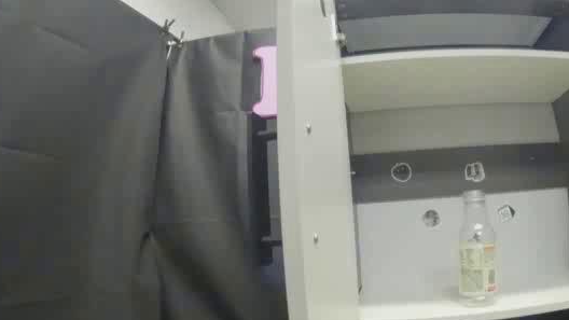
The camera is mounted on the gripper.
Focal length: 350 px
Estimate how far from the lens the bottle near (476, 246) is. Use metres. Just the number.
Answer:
0.482
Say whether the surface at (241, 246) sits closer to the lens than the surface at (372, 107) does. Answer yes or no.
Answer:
no
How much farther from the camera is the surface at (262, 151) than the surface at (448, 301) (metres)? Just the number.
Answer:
0.639
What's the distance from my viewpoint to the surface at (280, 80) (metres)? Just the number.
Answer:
0.288
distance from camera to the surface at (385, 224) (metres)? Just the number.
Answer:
0.769
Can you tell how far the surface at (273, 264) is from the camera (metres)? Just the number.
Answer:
1.036
